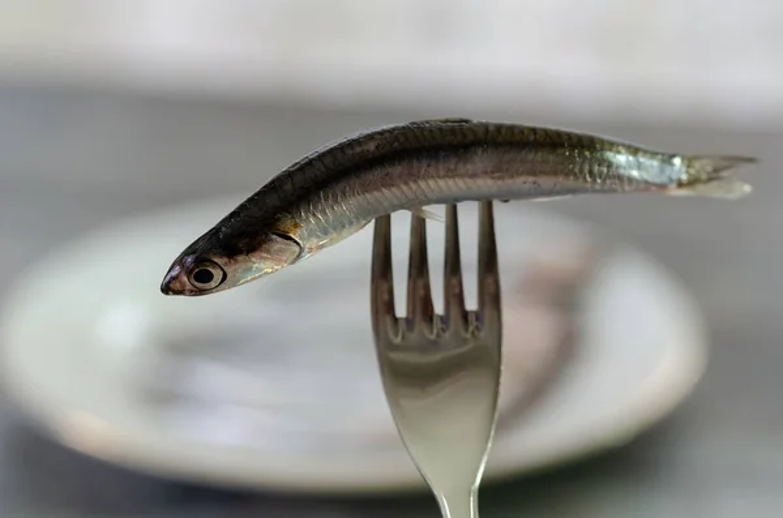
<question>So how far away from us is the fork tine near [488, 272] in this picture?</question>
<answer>0.308 metres</answer>
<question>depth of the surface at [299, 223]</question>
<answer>0.263 metres</answer>
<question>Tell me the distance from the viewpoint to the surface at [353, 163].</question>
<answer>0.264 metres</answer>
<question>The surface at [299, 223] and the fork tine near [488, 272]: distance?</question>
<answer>0.057 metres</answer>
